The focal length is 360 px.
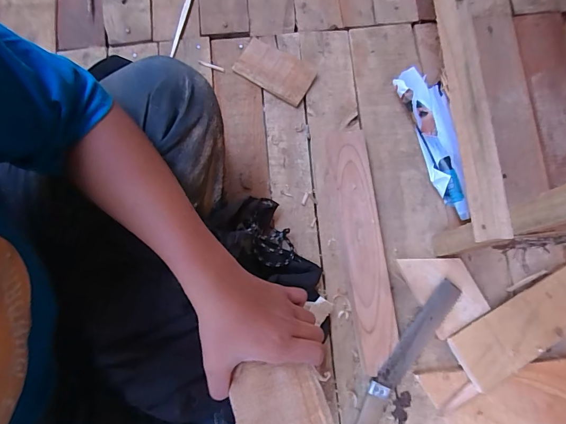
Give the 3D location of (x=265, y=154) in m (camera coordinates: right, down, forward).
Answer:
(-0.030, -0.099, 0.610)

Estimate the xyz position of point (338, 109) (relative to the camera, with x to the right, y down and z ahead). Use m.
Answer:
(0.096, -0.178, 0.614)

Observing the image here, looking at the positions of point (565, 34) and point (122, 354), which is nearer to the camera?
point (122, 354)

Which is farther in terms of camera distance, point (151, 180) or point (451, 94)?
point (451, 94)

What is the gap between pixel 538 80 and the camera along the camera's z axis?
613 millimetres

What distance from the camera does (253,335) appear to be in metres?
0.327

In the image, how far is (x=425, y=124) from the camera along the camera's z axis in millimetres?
564

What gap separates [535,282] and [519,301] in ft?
0.148

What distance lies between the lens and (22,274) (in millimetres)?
332

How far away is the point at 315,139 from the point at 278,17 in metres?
0.242

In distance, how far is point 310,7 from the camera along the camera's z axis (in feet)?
2.120

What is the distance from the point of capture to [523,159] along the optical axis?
0.598 meters

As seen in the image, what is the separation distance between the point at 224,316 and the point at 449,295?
1.250ft

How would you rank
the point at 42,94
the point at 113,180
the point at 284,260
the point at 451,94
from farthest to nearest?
the point at 284,260 > the point at 451,94 > the point at 113,180 > the point at 42,94

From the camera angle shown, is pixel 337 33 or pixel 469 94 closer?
pixel 469 94

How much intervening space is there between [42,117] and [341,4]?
544mm

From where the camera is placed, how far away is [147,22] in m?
0.639

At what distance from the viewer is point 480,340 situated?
1.752 feet

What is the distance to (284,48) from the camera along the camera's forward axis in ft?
2.108

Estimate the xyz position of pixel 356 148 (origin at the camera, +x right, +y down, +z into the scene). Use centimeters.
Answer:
(11.8, -10.3, 57.1)

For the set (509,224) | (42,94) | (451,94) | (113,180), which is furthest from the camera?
(451,94)

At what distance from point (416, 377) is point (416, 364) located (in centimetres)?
1.9

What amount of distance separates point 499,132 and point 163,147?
0.551 metres
